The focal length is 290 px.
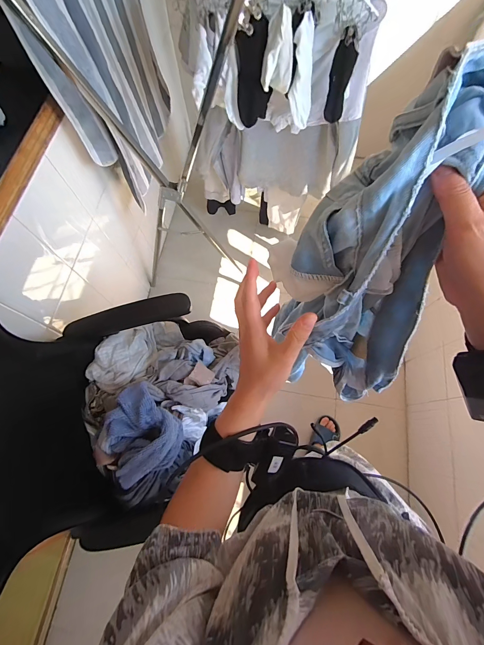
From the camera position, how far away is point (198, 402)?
0.815 metres

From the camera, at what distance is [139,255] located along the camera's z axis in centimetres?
136.4

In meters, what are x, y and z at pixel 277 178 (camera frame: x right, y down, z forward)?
(0.139, -0.571, 1.161)

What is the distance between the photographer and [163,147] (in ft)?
4.810

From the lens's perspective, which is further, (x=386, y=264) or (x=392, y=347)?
(x=392, y=347)

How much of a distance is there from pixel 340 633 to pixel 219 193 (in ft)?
4.785

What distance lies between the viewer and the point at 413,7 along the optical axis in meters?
1.145

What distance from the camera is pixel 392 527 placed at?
0.287m

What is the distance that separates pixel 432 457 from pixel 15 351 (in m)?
1.306

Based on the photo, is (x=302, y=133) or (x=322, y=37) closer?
(x=322, y=37)

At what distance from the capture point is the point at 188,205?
1.542 meters

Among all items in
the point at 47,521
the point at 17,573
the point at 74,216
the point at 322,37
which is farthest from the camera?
the point at 74,216

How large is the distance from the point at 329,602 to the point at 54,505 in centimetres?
61.7

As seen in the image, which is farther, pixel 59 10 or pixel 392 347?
pixel 59 10

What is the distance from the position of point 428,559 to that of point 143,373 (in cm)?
78.7

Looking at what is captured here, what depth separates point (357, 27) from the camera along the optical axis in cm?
62.0

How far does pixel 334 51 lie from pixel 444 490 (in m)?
1.308

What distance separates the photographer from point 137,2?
90.2 centimetres

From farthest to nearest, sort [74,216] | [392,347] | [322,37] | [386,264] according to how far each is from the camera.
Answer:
[74,216]
[322,37]
[392,347]
[386,264]

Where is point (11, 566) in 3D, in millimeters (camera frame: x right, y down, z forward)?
(-393, 417, 500)

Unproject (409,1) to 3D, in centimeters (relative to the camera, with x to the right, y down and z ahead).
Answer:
(64.7, -124.5, 113.6)

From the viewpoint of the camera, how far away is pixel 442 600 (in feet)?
0.699

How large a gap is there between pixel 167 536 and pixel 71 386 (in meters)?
0.639
